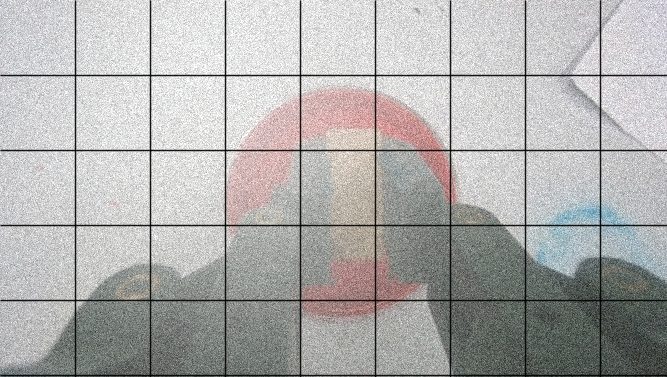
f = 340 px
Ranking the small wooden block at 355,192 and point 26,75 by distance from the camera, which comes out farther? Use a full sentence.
In this photo, of the small wooden block at 355,192 and point 26,75, the more distant one is point 26,75.
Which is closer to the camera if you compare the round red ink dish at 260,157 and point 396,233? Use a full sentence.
In this photo, of the round red ink dish at 260,157 and point 396,233, the one closer to the camera is point 396,233.
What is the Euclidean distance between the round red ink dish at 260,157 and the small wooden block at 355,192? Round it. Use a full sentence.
The estimated distance from the small wooden block at 355,192 to the round red ink dish at 260,157 is 0.04m.
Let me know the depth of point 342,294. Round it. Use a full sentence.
Point 342,294 sits 0.11m from the camera.
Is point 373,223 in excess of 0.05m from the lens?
yes
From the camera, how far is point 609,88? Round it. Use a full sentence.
Looking through the camera, point 609,88 is about 0.13m away.
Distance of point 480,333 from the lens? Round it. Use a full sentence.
In camera coordinates, point 480,333 has a depth of 0.06m.
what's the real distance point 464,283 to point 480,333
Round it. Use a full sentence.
A string stretched from point 464,283 to point 480,333 would measure 0.01m.
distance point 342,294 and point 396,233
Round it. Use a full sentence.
The distance from point 342,294 to point 396,233 is 0.04m.
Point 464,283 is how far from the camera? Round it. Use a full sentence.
The camera depth at point 464,283 is 0.06m.
